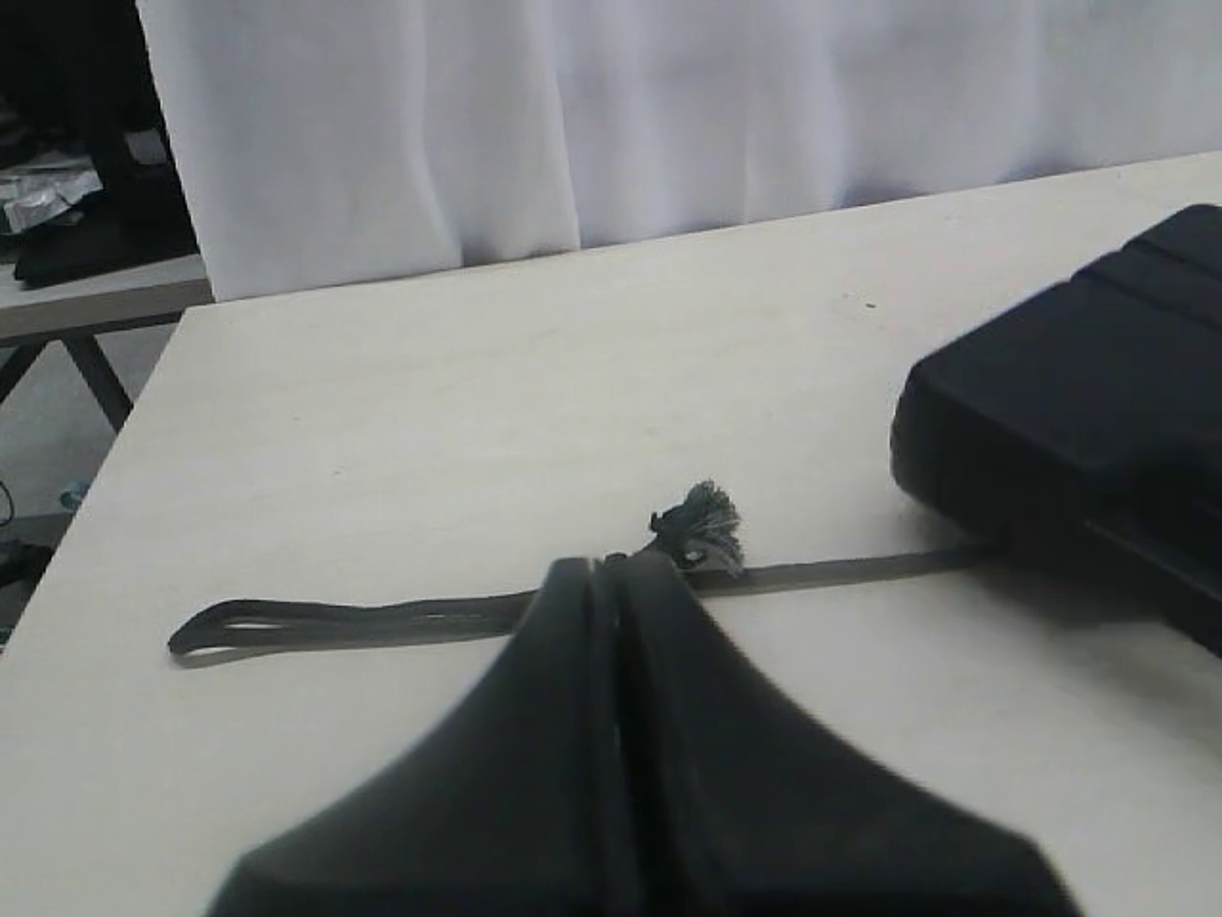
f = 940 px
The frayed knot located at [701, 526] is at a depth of 39 cm.
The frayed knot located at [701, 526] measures 4 cm across.
